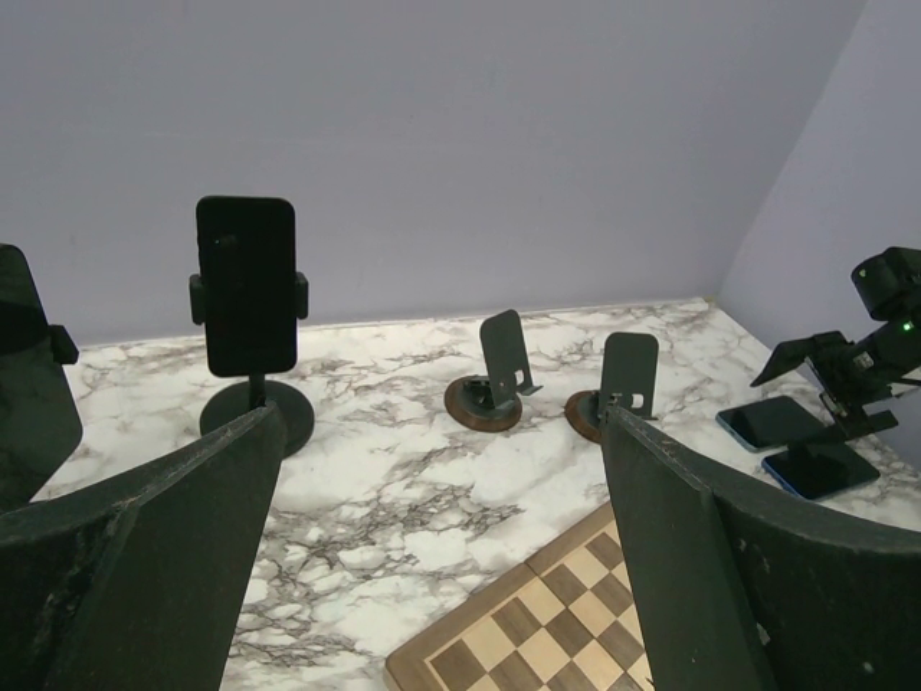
Estimate the straight-line distance from the gripper tips to the dark phone at <245, 231>. Approximately 335 millimeters.
